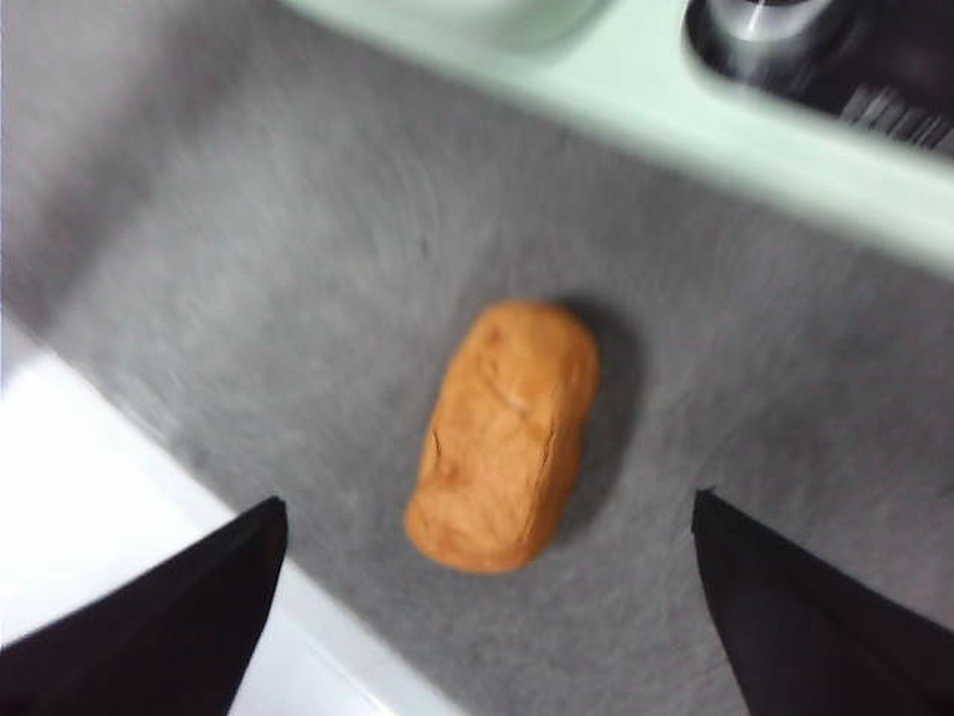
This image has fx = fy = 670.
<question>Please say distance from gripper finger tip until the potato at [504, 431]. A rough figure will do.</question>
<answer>8 centimeters from the fingertips.</answer>
